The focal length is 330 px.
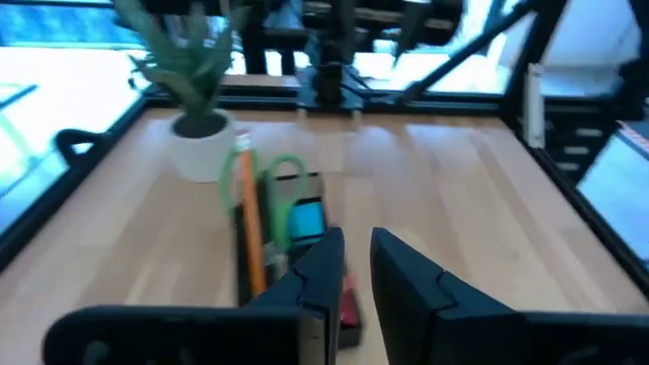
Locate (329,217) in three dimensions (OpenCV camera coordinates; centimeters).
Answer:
(0.2, 4.3, 44.5)

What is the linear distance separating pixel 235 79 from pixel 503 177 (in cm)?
57.9

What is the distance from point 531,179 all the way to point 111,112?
737 millimetres

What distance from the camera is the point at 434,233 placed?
1.407 feet

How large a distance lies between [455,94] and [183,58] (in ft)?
1.666

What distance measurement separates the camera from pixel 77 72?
2.669 meters

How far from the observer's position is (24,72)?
2625 millimetres

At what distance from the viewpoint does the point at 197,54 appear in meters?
0.397

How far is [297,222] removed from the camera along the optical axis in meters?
0.414

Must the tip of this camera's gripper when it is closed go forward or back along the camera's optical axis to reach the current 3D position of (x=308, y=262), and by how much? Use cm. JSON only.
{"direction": "back", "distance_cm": 3.2}

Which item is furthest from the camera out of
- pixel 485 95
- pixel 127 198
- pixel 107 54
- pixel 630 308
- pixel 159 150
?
pixel 107 54

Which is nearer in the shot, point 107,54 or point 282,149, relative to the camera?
point 282,149

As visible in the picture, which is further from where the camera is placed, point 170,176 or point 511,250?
point 170,176

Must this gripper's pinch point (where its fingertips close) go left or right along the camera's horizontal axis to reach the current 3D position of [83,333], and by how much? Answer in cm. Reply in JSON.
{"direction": "left", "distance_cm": 3.7}

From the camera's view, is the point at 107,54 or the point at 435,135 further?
the point at 107,54

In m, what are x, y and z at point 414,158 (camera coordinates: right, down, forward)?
(0.145, -0.045, 0.551)

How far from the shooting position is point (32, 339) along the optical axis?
305 millimetres

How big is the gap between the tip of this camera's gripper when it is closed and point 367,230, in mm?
324

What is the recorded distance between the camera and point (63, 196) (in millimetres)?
447

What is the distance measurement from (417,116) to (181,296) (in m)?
0.533

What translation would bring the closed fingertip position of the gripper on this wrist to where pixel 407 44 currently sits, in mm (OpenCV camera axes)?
(78, -176, 253)

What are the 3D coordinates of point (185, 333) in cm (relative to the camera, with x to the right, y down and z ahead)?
(-1.5, 1.6, 3.5)

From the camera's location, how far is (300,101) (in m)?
0.648

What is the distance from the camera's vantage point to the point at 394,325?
0.082m

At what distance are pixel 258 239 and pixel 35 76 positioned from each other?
10.992 ft

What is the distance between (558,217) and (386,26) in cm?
34.4

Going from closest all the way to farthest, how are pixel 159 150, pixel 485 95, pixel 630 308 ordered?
pixel 630 308 → pixel 159 150 → pixel 485 95
